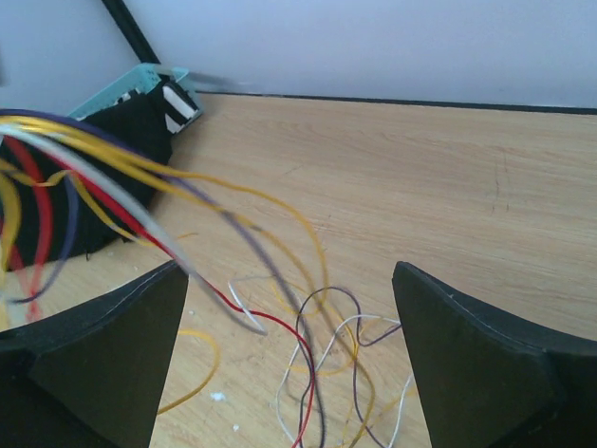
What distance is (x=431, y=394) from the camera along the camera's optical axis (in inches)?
4.32

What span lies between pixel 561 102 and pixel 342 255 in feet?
1.137

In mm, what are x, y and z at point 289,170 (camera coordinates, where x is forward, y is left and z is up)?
(533, 12, 76)

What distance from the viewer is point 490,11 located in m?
0.434

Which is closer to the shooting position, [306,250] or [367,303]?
[367,303]

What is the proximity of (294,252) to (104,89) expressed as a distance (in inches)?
24.46

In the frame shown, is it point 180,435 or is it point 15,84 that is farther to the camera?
point 15,84

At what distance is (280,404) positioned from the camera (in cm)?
32.2

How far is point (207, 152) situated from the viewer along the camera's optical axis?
63.9 centimetres

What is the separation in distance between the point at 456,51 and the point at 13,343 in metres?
0.555

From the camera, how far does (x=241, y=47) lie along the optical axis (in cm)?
69.6

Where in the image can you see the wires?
(110, 185)

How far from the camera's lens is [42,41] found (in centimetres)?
70.8

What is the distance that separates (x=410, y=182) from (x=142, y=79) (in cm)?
66.5

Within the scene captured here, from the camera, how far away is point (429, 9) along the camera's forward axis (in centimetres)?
46.8

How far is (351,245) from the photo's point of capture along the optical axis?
0.410 metres

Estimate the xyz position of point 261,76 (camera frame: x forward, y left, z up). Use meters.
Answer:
(0.725, 0.072, 0.287)

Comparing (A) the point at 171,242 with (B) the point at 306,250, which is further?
(A) the point at 171,242
